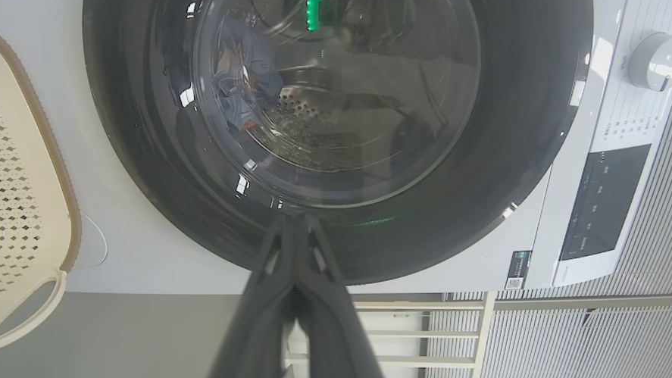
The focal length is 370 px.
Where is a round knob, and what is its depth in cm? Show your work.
Location: (660, 61)
Opposite edges: (653, 90), (666, 34)
Size in pixels = √((666 − 653)² + (90 − 34)²) = 57 px
Real size ≈ 5.6 cm
Depth = focal length × real size ÷ size in pixels = 370 × 5.6 ÷ 57 = 36.4 cm
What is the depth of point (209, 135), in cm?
40.7
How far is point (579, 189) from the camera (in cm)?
40.9
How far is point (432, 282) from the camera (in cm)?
46.4
